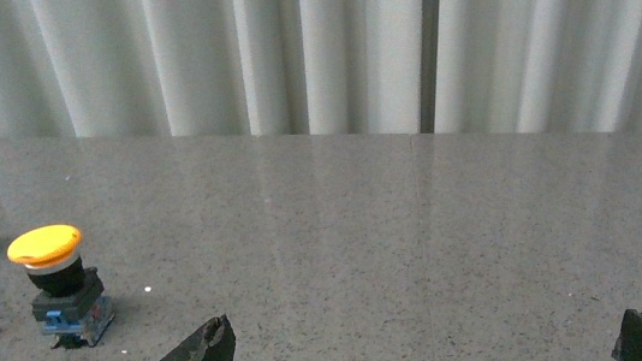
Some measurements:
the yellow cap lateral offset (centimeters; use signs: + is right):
-20.2
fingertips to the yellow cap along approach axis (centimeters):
15.8
